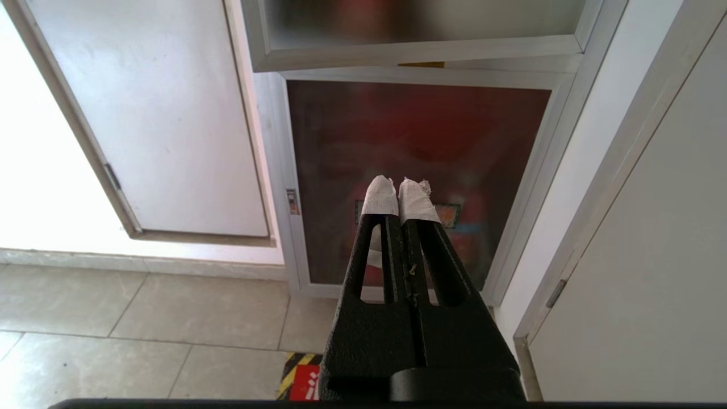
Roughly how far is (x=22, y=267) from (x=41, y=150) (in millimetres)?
681

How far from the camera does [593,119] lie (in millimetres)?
715

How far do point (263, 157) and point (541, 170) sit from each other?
31.34 inches

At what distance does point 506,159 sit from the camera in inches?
33.98

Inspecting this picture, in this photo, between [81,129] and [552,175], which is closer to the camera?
[552,175]

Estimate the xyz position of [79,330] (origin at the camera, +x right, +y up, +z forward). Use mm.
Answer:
(-1016, -449, 1304)

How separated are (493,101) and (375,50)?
0.300 metres

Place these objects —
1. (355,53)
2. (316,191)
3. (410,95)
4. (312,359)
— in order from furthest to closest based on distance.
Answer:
1. (312,359)
2. (316,191)
3. (410,95)
4. (355,53)

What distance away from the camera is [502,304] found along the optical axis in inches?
46.80

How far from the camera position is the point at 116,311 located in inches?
53.85

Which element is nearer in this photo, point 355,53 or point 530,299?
point 355,53

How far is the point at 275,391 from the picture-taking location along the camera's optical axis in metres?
1.152

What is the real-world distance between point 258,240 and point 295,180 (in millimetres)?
545

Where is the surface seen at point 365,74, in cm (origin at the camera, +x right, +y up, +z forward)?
(0.2, 26.8, 75.5)

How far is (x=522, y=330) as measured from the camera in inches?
40.51

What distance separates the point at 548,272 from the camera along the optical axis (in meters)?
0.871

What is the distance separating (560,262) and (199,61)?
40.77 inches

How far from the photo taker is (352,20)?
22.99 inches

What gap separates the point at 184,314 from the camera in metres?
1.367

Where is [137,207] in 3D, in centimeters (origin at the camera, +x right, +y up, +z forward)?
(-82.7, -0.7, 133.8)

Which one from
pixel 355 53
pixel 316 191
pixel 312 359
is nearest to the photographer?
pixel 355 53

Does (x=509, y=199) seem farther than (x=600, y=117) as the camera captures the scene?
Yes

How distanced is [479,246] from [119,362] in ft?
4.020
